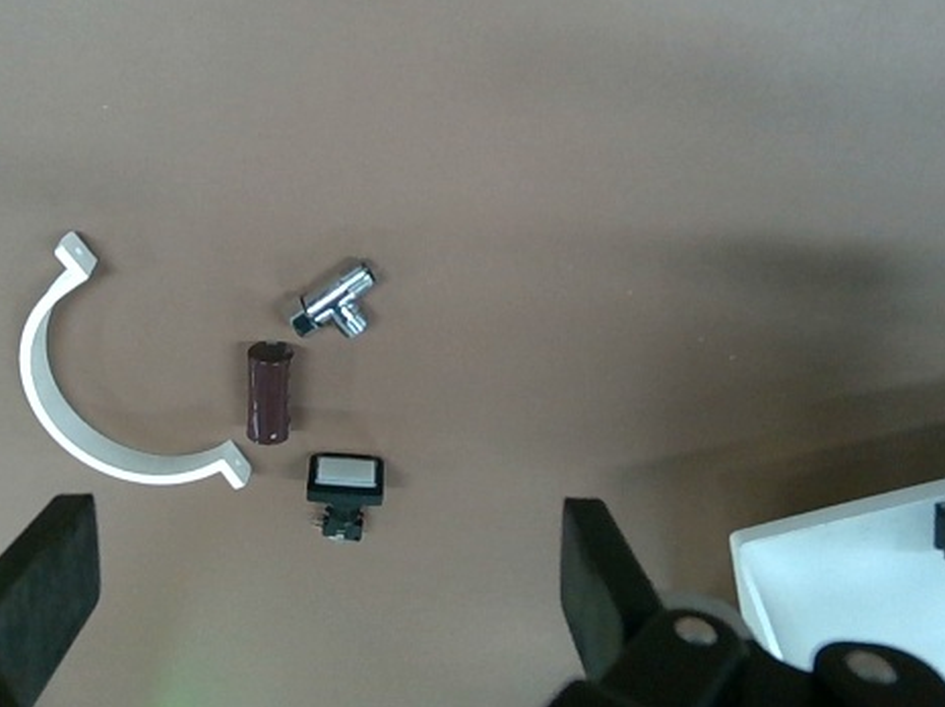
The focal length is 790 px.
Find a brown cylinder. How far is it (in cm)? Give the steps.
Position in the image: (271, 387)
Edge pixels: (270, 342), (270, 443)
Span in pixels = 443 - 342 = 101 px
Real span ~ 6.6 cm
Depth = focal length * real span / span in pixels = 790 * 6.6 / 101 = 51.6 cm
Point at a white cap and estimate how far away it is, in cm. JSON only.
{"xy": [344, 482], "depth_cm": 51.9}
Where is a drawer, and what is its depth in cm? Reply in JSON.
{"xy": [880, 582], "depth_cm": 53.2}
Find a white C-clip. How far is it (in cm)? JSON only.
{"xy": [64, 427], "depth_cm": 52.0}
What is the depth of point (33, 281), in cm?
50.3
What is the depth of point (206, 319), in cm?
51.1
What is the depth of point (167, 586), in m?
0.581
